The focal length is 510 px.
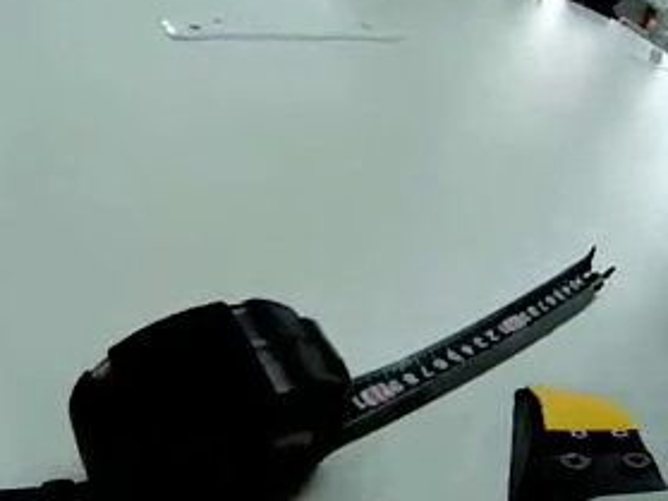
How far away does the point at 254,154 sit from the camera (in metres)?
0.352

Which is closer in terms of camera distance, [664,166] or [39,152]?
[39,152]

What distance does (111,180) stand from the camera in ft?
0.949

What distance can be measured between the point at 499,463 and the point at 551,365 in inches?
3.17

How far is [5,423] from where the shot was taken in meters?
0.169

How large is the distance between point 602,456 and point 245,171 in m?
0.290

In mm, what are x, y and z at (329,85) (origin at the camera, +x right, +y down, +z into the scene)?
(-2, -157, 469)

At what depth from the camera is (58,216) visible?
0.841 ft

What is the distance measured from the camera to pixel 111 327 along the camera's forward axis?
0.726 ft

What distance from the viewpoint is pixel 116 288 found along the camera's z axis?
23.7cm

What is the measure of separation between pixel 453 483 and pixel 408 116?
0.338 metres

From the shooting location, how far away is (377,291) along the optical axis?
290 millimetres

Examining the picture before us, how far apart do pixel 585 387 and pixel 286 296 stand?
191 mm

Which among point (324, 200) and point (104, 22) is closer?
point (324, 200)

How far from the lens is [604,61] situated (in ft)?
3.215

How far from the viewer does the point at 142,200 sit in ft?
0.938

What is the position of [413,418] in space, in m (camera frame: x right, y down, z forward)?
(0.040, 0.081, 0.236)

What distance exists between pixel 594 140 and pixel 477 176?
0.274 meters

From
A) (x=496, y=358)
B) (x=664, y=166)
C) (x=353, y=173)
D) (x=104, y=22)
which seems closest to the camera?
(x=496, y=358)

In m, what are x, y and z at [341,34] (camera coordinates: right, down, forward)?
(0.015, -0.260, 0.580)

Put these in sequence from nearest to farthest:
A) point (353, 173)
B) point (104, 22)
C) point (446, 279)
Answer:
1. point (446, 279)
2. point (353, 173)
3. point (104, 22)

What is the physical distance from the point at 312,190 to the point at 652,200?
1.367 ft

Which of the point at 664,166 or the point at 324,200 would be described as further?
the point at 664,166
